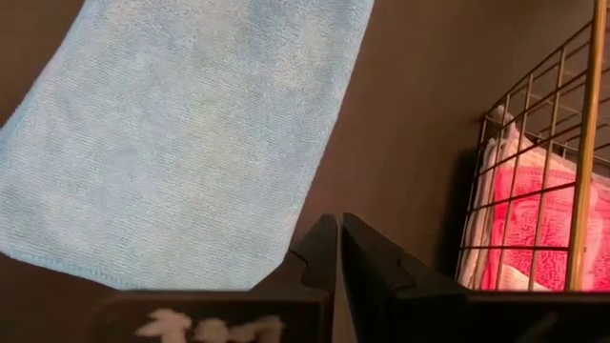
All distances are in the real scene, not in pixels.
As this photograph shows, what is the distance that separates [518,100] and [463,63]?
2.34 inches

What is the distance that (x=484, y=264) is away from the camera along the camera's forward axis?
8.38 inches

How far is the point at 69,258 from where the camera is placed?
0.203m

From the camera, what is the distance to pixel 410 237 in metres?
0.240

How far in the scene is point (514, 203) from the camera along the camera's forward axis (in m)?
0.214

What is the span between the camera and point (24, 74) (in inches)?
8.68

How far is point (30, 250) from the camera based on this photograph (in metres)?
0.201

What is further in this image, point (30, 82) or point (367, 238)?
point (30, 82)

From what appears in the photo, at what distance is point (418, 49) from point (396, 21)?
0.032 m

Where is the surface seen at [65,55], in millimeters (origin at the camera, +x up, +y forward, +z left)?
(87, 226, 178)

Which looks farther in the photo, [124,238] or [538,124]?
[538,124]

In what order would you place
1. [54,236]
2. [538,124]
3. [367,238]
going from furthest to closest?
1. [538,124]
2. [54,236]
3. [367,238]

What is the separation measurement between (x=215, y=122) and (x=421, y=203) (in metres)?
0.173

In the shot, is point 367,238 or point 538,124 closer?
point 367,238

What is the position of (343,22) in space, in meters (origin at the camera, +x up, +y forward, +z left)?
(0.130, 0.265, -0.033)

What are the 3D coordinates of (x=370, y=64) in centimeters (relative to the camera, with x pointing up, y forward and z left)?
(9.3, 26.2, -5.5)

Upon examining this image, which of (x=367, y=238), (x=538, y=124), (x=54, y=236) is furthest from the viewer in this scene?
(x=538, y=124)

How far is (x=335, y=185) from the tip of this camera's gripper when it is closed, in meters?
0.131

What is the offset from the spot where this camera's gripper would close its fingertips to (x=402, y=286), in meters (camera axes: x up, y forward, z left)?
(-0.003, -0.051, -0.008)

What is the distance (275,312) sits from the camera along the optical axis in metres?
0.035

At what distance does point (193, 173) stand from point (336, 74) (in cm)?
13.8

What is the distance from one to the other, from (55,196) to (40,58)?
0.341ft

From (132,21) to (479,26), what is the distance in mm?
301

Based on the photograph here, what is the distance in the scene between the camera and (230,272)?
0.216 meters

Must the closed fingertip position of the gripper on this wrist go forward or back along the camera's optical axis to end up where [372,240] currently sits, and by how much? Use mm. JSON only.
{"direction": "back", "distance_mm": 27}

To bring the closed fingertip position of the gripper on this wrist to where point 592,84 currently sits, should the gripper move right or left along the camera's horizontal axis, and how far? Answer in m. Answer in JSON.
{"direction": "right", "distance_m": 0.107}

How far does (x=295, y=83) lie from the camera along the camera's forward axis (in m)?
0.249
